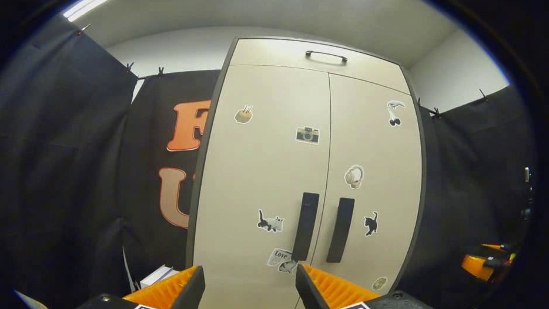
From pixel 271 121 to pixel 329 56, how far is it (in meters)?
0.321

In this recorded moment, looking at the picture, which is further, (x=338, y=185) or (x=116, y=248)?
(x=116, y=248)

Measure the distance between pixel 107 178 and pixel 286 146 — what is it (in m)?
0.891

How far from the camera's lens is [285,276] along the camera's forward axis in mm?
306

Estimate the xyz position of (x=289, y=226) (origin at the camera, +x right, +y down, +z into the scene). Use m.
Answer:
(0.032, 0.155, 0.335)

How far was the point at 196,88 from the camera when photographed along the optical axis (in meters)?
0.967

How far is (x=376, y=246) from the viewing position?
321 millimetres

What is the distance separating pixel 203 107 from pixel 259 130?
2.168 ft

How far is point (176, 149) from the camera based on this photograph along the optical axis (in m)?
0.817

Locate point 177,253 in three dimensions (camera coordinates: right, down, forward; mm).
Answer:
(-457, 526, 686)

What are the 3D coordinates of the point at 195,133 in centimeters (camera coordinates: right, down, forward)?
(-37.6, -12.7, 84.7)

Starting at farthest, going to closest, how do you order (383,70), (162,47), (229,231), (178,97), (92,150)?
1. (162,47)
2. (178,97)
3. (92,150)
4. (383,70)
5. (229,231)

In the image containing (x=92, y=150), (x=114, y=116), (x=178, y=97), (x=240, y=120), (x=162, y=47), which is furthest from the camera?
(x=162, y=47)

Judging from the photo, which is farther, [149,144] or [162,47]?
[162,47]

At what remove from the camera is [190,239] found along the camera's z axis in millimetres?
320

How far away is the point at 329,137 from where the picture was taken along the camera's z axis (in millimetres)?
386

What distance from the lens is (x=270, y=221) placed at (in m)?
0.336

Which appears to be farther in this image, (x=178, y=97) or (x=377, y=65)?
(x=178, y=97)

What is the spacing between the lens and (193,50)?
3.763 ft

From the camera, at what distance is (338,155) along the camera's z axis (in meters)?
0.375

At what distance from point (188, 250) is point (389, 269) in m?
0.475

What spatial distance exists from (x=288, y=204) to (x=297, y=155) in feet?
0.356

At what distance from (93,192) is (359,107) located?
42.56 inches
